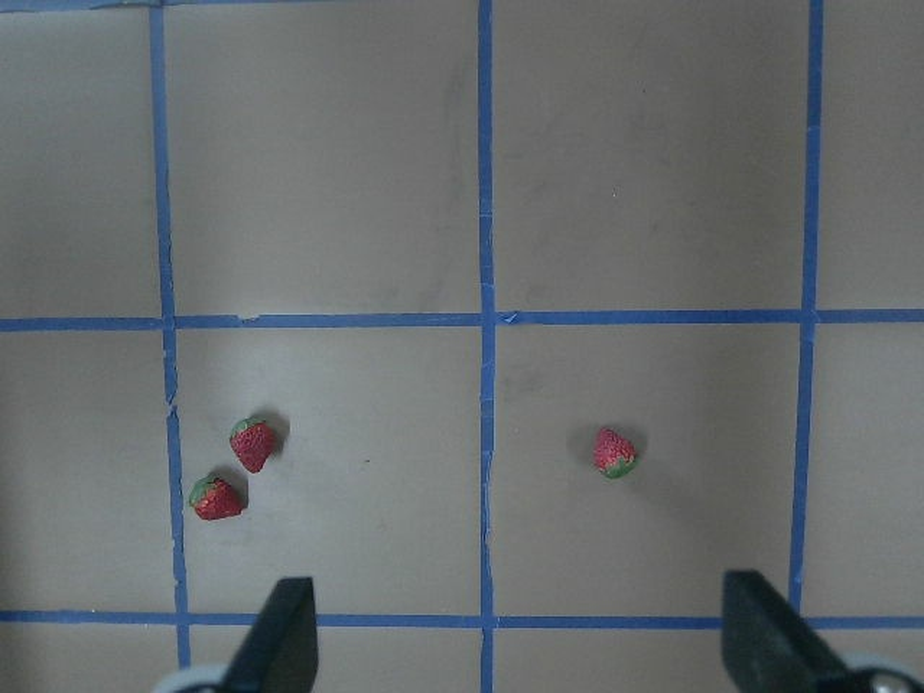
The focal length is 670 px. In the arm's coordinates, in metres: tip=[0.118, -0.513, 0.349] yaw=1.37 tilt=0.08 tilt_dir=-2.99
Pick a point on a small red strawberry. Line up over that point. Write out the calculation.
Small red strawberry: pixel (251, 436)
Where the gripper would land: (498, 410)
Gap right in the image ~ -0.180 m
Gap up in the image ~ -0.012 m
Image right, in the arm's axes = (cos(yaw), sin(yaw)) = (cos(1.37), sin(1.37)) = (0.199, 0.980)
Image up, in the arm's axes = (-sin(yaw), cos(yaw)) = (-0.980, 0.199)
Move = gap right * image right + gap up * image up = -0.180 * (0.199, 0.980) + (-0.012) * (-0.980, 0.199) = (-0.024, -0.179) m
New position = tip + move = (0.118, -0.513) + (-0.024, -0.179) = (0.094, -0.692) m
Length of the move = sqrt((-0.024)**2 + (-0.179)**2) = 0.181 m
Lined up to begin with (within 0.02 m)? 0.181 >= 0.02, so no
